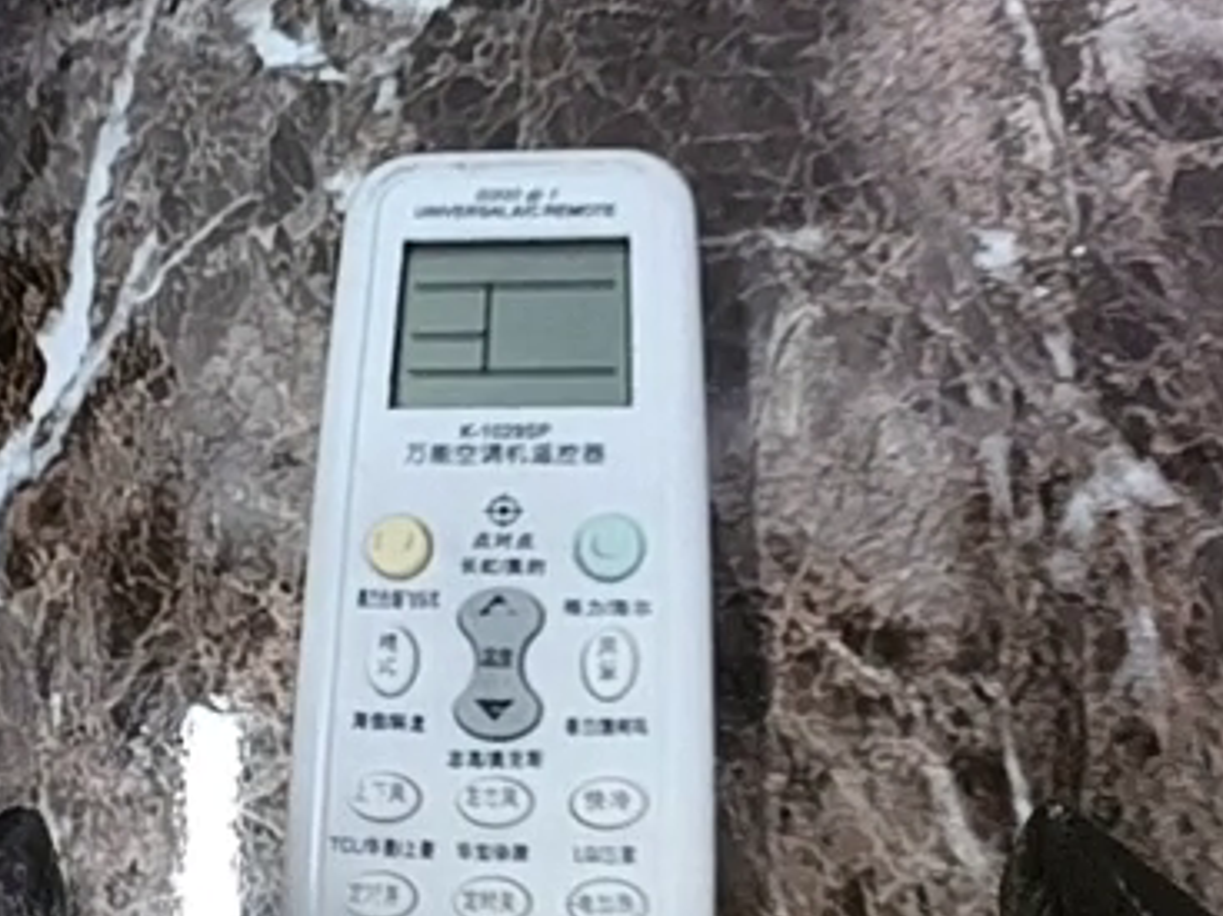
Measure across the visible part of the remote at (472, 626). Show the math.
Actual size ≈ 4.7 cm
Opposite edges: (304, 626), (708, 626)
Apparent size = 708 − 304 = 404 px
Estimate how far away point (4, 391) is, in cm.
17.3
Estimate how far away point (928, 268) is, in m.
0.17
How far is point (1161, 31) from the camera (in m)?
0.19
